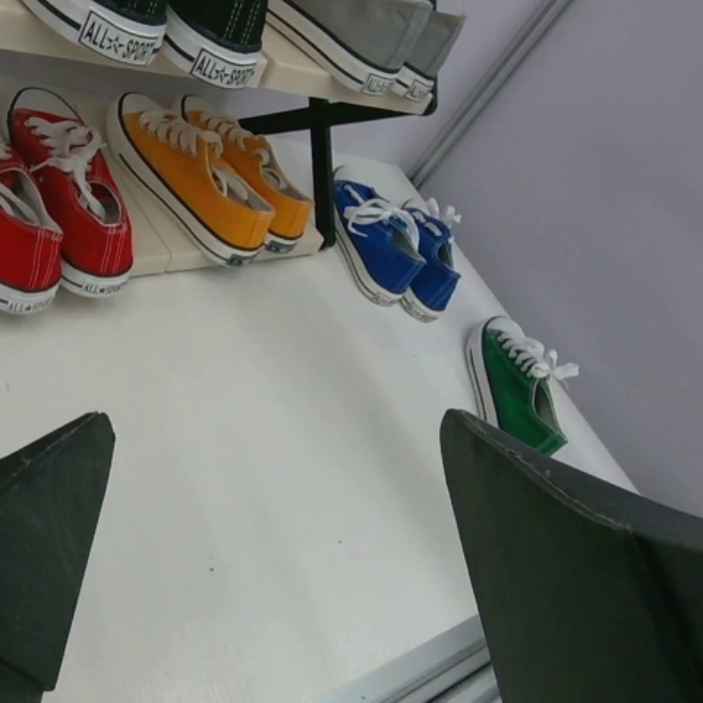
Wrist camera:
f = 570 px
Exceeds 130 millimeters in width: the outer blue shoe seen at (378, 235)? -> no
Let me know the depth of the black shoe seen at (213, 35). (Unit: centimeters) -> Its depth is about 31.5 centimeters.
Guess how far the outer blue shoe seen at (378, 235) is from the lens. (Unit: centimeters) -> Looks like 73.2 centimeters.
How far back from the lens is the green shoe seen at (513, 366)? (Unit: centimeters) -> I'd estimate 69.2 centimeters.
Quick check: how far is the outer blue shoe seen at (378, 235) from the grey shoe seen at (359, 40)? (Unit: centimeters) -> Estimated: 30.8 centimeters.
